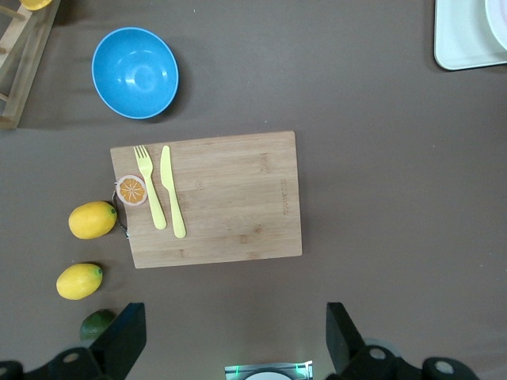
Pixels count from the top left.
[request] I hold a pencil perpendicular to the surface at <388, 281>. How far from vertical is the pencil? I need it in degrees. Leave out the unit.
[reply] 0
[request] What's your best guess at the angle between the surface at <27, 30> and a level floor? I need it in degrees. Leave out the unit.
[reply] 80
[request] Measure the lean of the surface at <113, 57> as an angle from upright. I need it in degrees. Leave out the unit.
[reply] 42
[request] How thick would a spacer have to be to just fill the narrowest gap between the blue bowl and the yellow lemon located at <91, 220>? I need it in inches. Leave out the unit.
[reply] 6.3
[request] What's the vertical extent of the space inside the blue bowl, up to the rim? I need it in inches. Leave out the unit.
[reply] 1.6
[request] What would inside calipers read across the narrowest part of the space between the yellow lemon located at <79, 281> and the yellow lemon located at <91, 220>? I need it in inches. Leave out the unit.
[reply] 2.6
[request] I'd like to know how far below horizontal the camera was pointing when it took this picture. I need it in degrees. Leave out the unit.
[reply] 76
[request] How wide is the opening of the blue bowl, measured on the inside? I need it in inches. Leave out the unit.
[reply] 4.9
